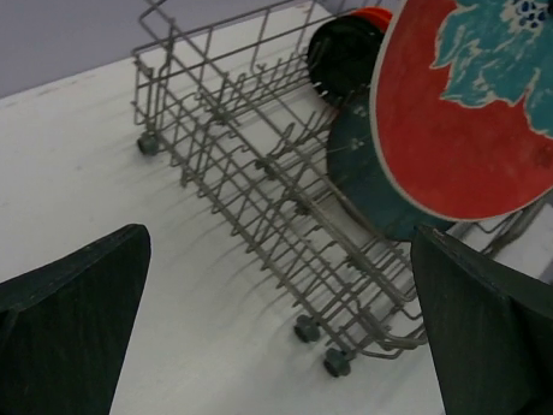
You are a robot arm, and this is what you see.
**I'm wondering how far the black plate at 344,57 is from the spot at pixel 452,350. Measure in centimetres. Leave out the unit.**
67.6

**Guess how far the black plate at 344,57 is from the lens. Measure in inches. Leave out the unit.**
28.6

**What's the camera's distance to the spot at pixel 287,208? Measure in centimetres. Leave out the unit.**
66.1

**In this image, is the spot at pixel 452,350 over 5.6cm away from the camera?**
yep

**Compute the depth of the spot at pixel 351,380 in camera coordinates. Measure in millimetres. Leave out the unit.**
561

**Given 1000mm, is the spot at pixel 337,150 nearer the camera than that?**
yep

